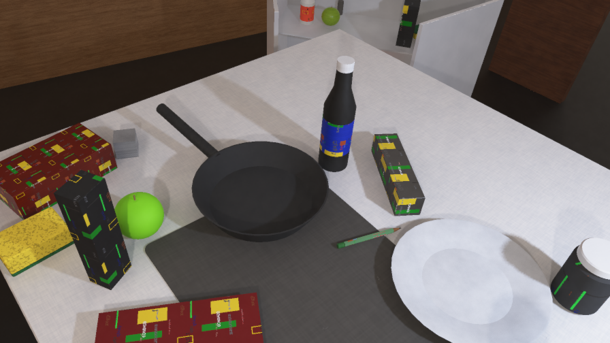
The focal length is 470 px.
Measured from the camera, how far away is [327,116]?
0.863 meters

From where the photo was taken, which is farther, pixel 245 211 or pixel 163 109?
pixel 163 109

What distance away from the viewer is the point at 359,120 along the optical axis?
1.075 meters

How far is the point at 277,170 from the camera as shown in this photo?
0.925 metres

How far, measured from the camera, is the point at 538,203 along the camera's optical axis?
908mm

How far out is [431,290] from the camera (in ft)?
2.420

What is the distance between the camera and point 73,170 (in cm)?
83.1

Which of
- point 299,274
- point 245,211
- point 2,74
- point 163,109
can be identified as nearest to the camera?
point 299,274

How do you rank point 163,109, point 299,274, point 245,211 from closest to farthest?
point 299,274 → point 245,211 → point 163,109

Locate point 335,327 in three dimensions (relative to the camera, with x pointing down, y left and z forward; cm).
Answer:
(22.6, -4.5, 68.6)

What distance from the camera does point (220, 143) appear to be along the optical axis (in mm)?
986

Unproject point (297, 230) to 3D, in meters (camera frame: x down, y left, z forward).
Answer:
(0.100, 0.012, 0.802)

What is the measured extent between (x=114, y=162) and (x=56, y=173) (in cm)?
11.5

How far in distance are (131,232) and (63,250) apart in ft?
0.388

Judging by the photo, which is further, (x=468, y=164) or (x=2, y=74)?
(x=2, y=74)

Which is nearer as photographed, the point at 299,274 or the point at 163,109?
the point at 299,274

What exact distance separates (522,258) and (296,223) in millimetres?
380

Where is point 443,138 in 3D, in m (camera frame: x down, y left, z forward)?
(-0.073, -0.306, 1.044)

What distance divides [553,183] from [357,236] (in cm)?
44.0

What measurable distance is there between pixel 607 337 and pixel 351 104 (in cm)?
53.8

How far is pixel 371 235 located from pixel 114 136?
526 mm

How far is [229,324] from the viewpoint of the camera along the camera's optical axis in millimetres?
659

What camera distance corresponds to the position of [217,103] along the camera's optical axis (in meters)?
1.092
